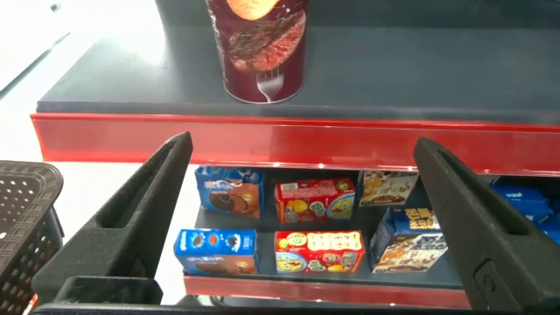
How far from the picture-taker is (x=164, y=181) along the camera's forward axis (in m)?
0.098

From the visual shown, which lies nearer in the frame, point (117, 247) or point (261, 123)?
point (117, 247)

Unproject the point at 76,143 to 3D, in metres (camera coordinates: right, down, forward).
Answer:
(-0.161, -0.013, 0.224)

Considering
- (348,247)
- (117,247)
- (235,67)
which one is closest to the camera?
(117,247)

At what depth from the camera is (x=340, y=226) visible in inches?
21.27

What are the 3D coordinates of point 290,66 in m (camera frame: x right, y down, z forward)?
(0.007, -0.065, 0.197)

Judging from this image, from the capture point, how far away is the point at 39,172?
0.373 m

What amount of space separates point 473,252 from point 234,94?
178 mm

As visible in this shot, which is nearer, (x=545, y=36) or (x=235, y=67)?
(x=235, y=67)

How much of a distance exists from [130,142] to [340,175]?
1.315 ft

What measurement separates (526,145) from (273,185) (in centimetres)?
40.5

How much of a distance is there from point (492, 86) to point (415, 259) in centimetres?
31.7

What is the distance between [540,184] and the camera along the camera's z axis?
485mm

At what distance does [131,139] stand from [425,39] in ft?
0.914

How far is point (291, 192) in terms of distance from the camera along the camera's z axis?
0.508 m

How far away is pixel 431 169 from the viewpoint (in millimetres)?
110

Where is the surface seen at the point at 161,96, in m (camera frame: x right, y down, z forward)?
(-0.093, -0.050, 0.223)

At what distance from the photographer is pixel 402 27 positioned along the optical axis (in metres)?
0.289

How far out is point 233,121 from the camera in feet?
0.678

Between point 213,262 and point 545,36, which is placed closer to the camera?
point 545,36

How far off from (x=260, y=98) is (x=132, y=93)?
0.346 feet

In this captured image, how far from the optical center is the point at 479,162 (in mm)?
217

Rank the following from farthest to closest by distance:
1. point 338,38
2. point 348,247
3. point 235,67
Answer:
point 348,247
point 338,38
point 235,67
